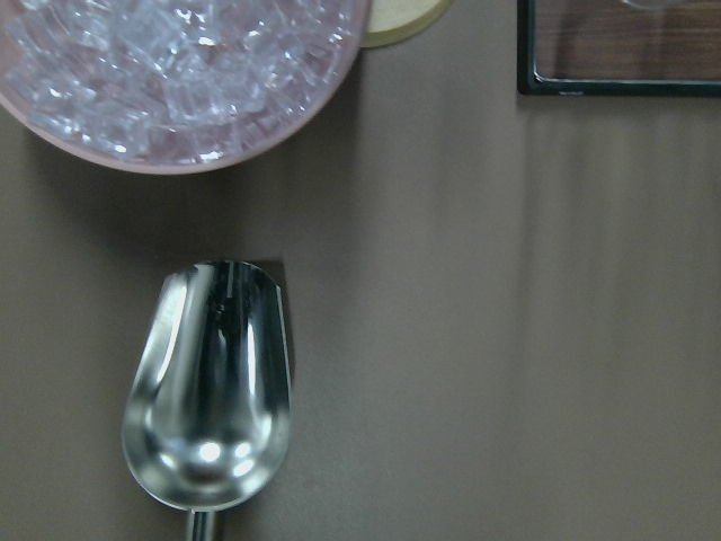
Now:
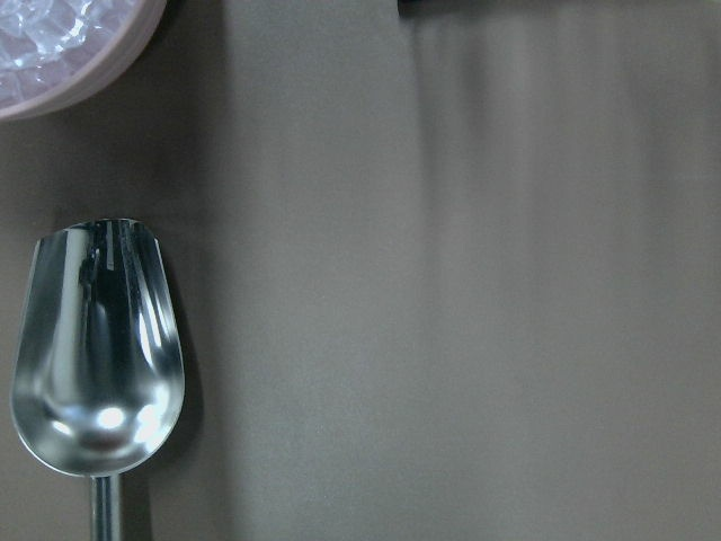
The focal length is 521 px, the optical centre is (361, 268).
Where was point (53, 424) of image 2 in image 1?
[158, 454]
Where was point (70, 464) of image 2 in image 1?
[169, 494]
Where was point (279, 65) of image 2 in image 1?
[404, 139]
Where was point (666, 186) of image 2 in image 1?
out of view
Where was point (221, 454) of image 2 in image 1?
[298, 498]
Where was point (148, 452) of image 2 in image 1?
[245, 493]
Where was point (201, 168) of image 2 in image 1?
[320, 223]
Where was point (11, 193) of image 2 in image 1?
[140, 225]
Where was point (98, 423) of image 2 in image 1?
[199, 455]
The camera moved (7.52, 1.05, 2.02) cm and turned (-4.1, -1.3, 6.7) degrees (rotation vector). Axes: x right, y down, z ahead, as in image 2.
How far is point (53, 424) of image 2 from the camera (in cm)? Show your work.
Same point in image 1: (158, 454)
Lens distortion: small
With the camera's turn undone = (158, 454) rotated by (4.1, 1.3, -6.7) degrees = (196, 433)
Parallax in x = 196 - 53 = 143 px
Pixels from centre = 196 - 361 = -165 px
Depth = (focal length * move right - pixels from centre * move ahead) / parallax = (521 * 7.52 - (-165) * 2.02) / 143 = (3917.92 - (-333.3)) / 143 = 4251.22 / 143 = 29.7 cm
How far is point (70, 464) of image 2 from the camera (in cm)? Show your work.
Same point in image 1: (169, 494)
Lens distortion: small
With the camera's turn undone = (169, 494) rotated by (4.1, 1.3, -6.7) degrees = (212, 469)
Parallax in x = 212 - 70 = 142 px
Pixels from centre = 212 - 361 = -149 px
Depth = (focal length * move right - pixels from centre * move ahead) / parallax = (521 * 7.52 - (-149) * 2.02) / 142 = (3917.92 - (-300.98)) / 142 = 4218.9 / 142 = 29.7 cm
